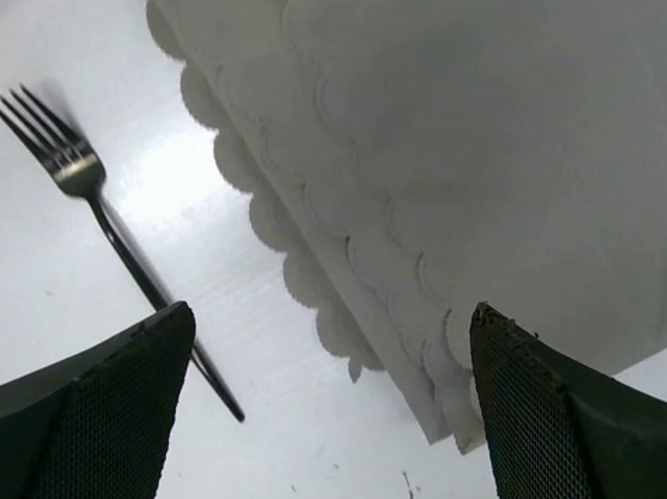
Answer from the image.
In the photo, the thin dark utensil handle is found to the left of the gripper.
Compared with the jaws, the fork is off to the left.
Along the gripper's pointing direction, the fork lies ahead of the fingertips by 139 mm.
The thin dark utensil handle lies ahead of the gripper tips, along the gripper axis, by 96 mm.
